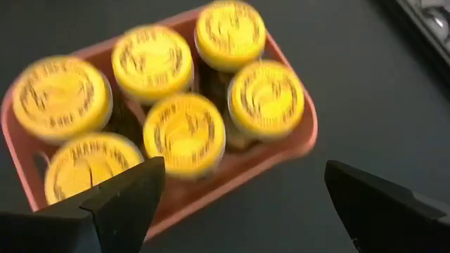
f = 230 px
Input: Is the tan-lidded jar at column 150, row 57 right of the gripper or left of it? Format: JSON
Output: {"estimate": "left"}
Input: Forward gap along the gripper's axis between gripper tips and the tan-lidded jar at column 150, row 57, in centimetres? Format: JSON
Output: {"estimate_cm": 5.1}
